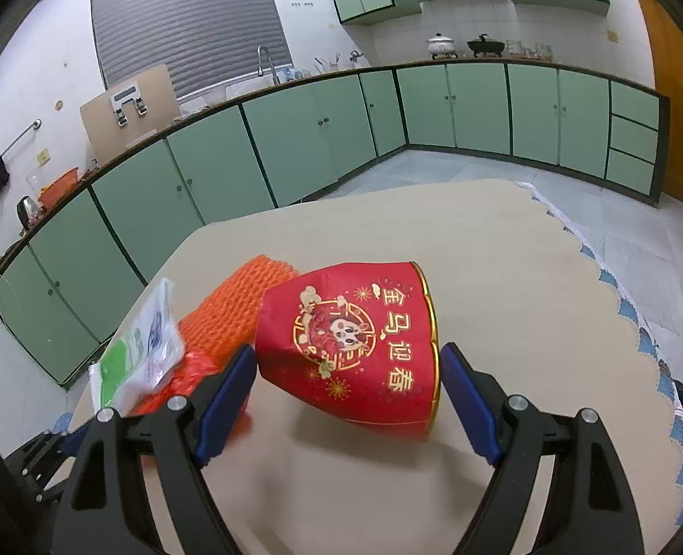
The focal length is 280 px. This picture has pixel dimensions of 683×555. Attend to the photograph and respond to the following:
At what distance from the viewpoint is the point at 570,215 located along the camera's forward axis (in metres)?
1.003

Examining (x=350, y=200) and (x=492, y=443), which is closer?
(x=492, y=443)

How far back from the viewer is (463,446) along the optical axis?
11.9 centimetres

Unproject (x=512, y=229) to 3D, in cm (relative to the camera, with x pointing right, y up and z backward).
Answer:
(17.4, 4.9, -24.0)

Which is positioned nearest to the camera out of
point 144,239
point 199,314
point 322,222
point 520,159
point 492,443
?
point 492,443

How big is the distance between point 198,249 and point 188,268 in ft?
0.155

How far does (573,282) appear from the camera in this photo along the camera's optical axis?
170 mm

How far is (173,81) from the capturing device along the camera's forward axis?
121.5 cm

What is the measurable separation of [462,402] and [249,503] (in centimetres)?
13.5

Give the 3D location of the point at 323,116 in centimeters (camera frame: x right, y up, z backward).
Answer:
(-12.1, 100.6, -152.8)

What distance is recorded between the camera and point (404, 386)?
0.104m

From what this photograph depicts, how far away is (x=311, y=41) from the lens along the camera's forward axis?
1.703 m

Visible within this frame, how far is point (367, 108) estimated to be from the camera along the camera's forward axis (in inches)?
68.76

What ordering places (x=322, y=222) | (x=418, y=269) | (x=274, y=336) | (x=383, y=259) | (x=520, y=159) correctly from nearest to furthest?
(x=274, y=336) → (x=418, y=269) → (x=383, y=259) → (x=322, y=222) → (x=520, y=159)

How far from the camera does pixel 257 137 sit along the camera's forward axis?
1328 mm

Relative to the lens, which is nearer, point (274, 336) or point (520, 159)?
point (274, 336)

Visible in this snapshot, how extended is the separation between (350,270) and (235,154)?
1.428 meters

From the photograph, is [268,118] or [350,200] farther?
[268,118]

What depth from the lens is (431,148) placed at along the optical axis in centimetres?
204.4

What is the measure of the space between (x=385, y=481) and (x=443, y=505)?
3.4 centimetres

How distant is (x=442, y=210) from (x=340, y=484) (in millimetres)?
287

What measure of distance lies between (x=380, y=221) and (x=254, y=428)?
9.79 inches

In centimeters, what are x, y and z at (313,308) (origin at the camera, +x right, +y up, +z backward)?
(-1.3, -1.4, -12.6)
